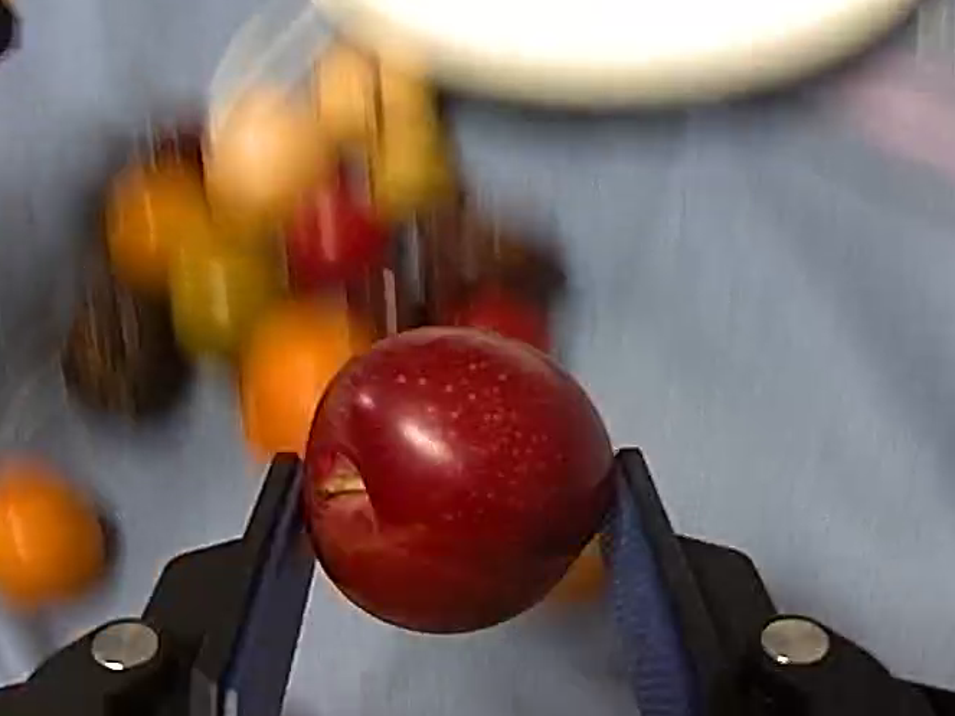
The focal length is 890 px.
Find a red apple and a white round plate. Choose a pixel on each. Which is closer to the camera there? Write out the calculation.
Red apple: at (457, 477), depth ≈ 9.7 cm
White round plate: at (820, 32), depth ≈ 23.5 cm
Depths: 9.7 < 23.5
Closer: red apple
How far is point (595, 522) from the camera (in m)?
0.107
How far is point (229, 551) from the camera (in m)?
0.094
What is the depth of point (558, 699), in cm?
18.5
